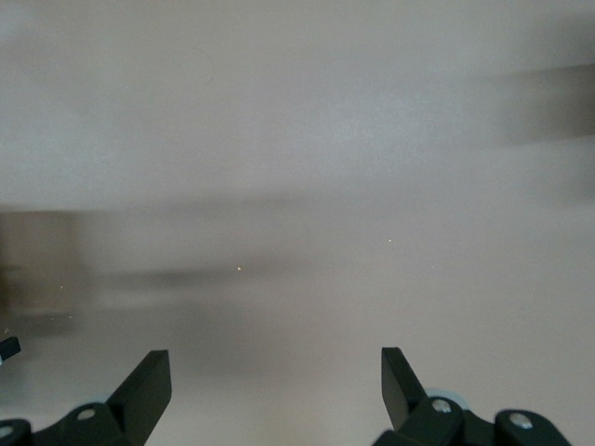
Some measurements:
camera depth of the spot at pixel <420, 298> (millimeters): 580
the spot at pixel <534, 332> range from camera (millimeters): 578
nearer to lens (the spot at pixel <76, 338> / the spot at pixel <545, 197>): spot at pixel <545, 197>
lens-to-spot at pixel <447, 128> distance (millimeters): 533
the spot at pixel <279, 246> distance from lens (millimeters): 579
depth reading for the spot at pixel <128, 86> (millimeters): 550
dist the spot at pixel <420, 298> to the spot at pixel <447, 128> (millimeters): 268
